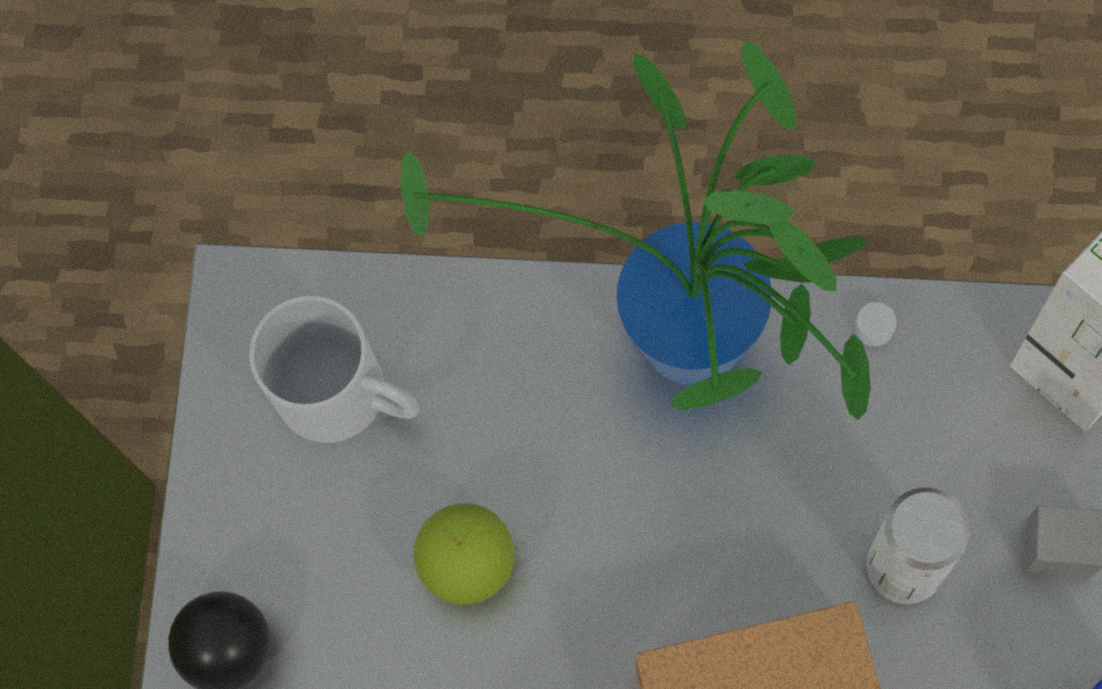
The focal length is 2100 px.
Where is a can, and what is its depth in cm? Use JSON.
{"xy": [918, 545], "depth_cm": 130.9}
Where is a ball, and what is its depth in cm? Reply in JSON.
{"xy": [219, 642], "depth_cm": 138.2}
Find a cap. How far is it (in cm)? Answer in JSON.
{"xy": [876, 324], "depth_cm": 147.3}
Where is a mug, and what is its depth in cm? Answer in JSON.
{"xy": [318, 367], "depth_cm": 149.9}
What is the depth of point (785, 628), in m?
1.35
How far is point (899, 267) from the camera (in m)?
2.45
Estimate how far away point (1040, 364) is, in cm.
142.6
